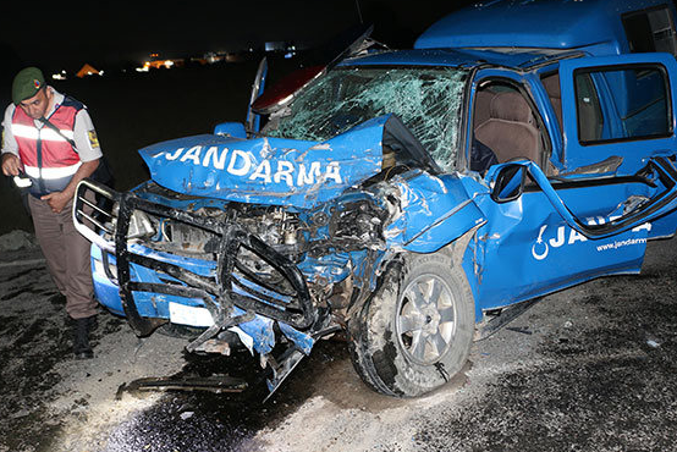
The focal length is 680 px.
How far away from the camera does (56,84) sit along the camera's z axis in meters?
47.1

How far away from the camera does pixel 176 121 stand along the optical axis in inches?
773

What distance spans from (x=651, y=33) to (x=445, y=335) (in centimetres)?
372

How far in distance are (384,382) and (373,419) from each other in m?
0.24

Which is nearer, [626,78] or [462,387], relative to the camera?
[462,387]

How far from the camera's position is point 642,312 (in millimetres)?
4797

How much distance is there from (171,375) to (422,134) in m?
2.14

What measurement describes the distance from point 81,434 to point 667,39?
220 inches

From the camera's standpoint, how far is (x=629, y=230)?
178 inches

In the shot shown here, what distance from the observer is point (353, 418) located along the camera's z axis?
142 inches

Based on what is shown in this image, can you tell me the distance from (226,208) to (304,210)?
507mm

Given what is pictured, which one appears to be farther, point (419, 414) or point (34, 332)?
point (34, 332)

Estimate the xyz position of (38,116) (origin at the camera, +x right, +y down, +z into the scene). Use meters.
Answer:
(-1.94, -0.71, 4.41)

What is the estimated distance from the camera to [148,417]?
377 centimetres

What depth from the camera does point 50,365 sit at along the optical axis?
449 centimetres

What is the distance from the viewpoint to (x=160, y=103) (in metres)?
26.2

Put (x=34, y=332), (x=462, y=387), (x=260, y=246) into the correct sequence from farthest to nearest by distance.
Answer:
(x=34, y=332), (x=462, y=387), (x=260, y=246)

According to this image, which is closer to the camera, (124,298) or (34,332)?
(124,298)

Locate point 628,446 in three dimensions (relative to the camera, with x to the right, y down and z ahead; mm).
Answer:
(1370, 1041, 3232)

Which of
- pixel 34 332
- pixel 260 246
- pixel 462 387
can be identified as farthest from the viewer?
pixel 34 332

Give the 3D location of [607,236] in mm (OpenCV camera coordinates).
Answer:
(1695, 65, 4292)

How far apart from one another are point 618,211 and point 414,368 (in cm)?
184

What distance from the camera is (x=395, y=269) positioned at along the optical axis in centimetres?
347
